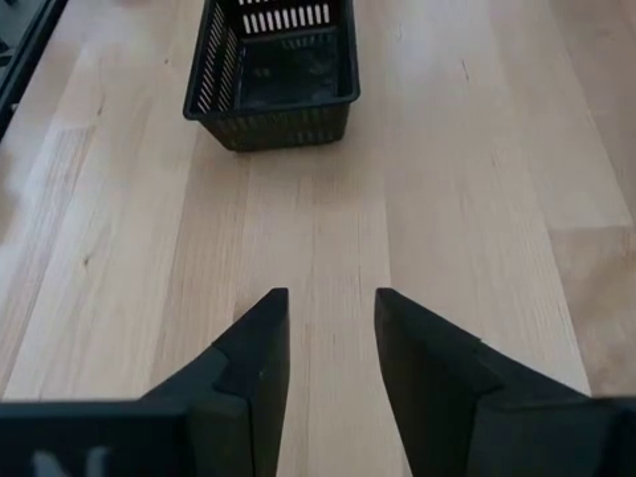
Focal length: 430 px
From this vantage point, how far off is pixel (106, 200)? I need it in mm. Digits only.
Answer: 309
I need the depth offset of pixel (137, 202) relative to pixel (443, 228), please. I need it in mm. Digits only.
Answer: 42
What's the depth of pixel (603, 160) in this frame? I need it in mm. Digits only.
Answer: 270
